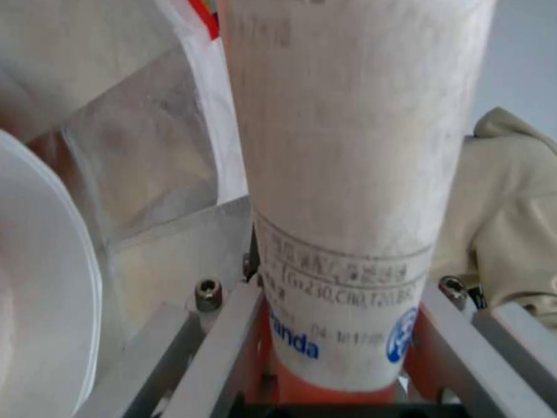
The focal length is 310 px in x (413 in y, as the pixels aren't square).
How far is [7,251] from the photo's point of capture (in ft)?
0.80

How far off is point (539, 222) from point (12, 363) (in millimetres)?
885

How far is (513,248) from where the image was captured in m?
0.65

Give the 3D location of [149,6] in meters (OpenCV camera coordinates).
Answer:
(-0.083, -0.098, 0.194)

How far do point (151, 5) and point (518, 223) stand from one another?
2.590ft

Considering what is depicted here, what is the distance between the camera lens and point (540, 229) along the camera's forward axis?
649mm

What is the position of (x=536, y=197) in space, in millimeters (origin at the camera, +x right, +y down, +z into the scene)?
(579, -20, 671)

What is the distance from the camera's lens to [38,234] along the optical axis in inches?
9.65

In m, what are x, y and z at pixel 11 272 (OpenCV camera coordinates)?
(-0.215, 0.038, 0.246)

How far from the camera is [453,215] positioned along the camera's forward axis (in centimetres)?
73.5

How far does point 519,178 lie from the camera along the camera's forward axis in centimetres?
70.8

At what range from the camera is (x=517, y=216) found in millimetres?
672

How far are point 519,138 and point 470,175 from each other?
14.6 centimetres

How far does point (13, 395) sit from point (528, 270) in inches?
32.36

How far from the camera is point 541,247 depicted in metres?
0.63

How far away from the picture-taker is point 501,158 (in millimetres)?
755
